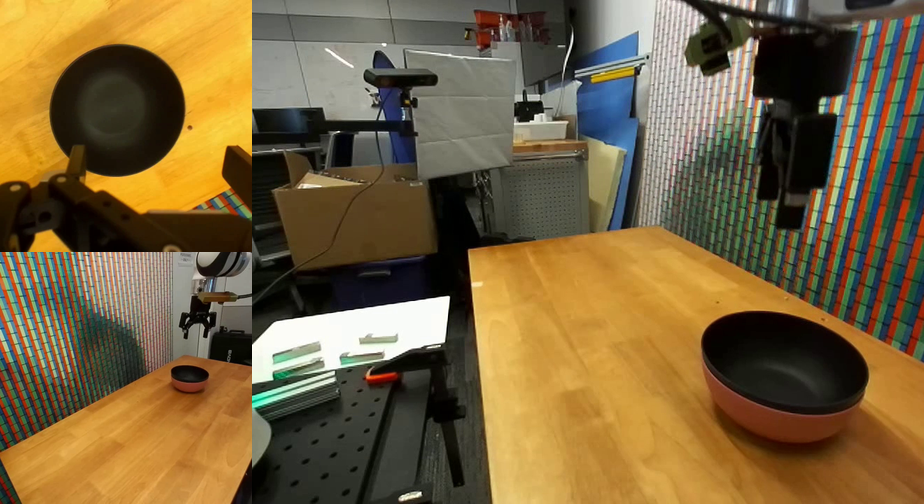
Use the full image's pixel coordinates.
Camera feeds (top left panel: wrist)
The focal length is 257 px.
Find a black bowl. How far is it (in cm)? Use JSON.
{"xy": [114, 105], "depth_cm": 39.9}
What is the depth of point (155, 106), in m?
0.387
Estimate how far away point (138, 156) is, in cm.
38.1
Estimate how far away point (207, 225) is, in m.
0.089
